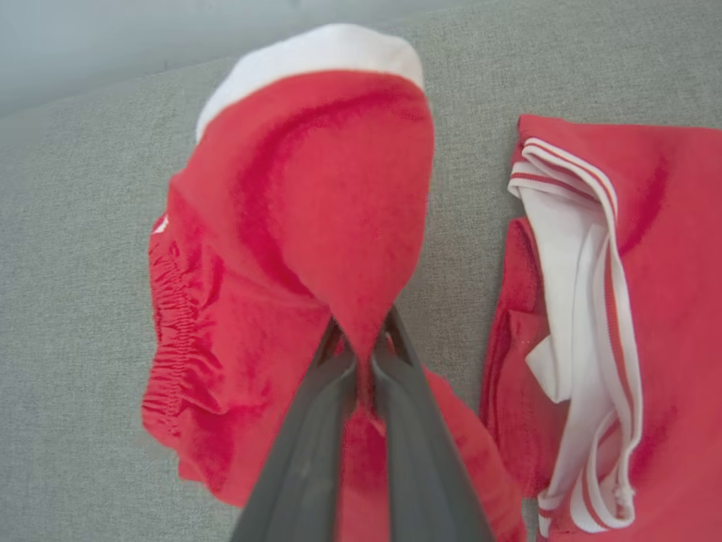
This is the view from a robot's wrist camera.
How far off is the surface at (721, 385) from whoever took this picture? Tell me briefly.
About 13.3 centimetres.
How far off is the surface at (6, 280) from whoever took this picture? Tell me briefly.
About 24.2 centimetres.
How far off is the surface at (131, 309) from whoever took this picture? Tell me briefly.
About 21.4 centimetres.
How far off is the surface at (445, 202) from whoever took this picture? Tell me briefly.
About 19.0 centimetres.
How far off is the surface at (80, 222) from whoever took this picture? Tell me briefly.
About 23.9 centimetres.
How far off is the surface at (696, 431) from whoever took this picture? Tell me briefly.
About 13.2 centimetres.
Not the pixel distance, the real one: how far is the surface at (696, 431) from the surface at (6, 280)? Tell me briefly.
About 38.1 centimetres apart.
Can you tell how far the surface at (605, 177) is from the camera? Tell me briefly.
I'd estimate 15.2 centimetres.
